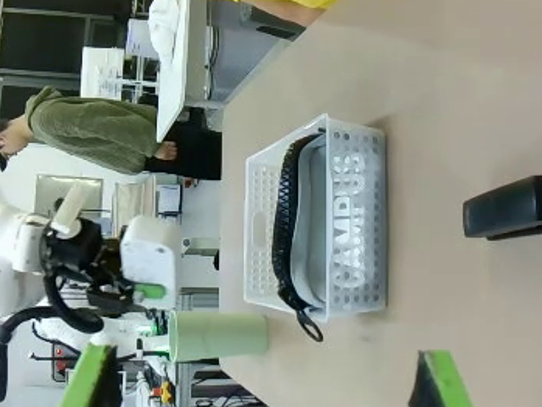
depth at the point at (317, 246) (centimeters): 52.9
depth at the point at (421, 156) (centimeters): 48.8
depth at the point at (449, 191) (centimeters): 45.3
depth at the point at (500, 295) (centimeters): 39.9
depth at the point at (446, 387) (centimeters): 11.9
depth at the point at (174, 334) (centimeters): 75.8
